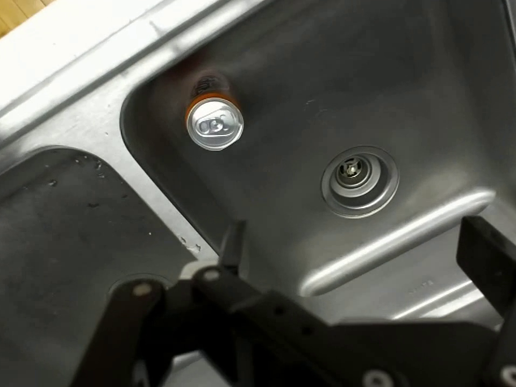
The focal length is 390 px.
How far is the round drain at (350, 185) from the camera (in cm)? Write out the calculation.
True span ≈ 11.1 cm
Opposite edges: (324, 199), (394, 164)
Apparent span = √((394 − 324)² + (199 − 164)²) = 78 px
Depth = focal length × true span ÷ apparent span = 390 × 11.1 ÷ 78 = 55.5 cm
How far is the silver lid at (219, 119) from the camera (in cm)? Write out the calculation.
True span ≈ 5.3 cm
Opposite edges: (191, 138), (237, 108)
Apparent span = √((237 − 191)² + (138 − 108)²) = 55 px
Depth = focal length × true span ÷ apparent span = 390 × 5.3 ÷ 55 = 37.6 cm
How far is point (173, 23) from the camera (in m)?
0.31
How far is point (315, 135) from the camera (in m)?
0.52
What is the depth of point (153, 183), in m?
0.38
